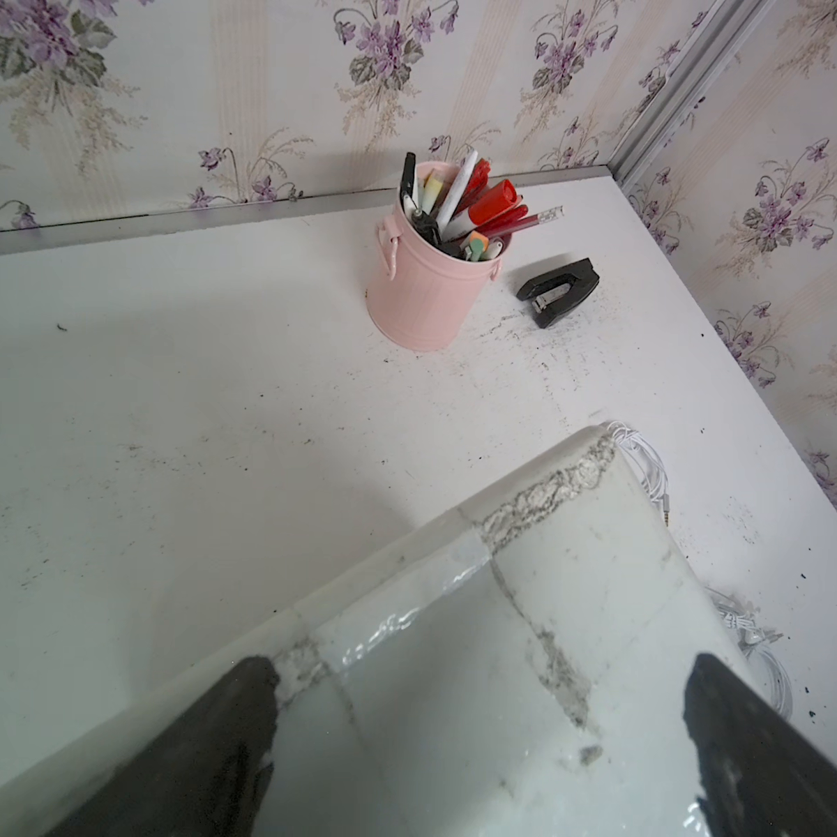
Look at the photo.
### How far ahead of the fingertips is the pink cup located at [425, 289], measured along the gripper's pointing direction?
30.2 cm forward.

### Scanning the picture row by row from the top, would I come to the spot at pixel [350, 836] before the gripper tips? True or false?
False.

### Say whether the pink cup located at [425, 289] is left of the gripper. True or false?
True.

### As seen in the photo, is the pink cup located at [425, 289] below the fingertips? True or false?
False.

